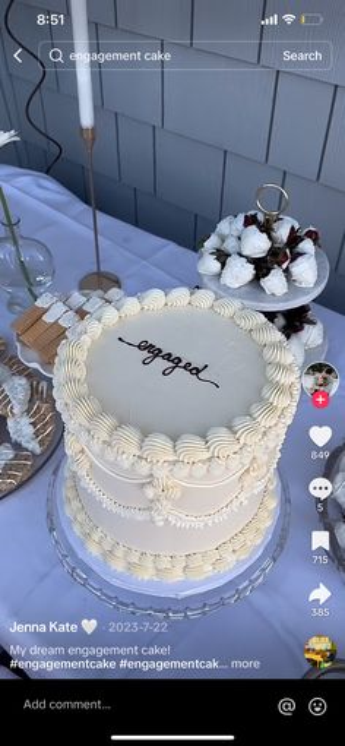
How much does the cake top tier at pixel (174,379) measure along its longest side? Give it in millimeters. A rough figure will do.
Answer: 226 millimeters
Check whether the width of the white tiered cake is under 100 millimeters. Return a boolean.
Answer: false
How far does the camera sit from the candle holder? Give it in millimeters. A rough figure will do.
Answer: 1283 millimeters
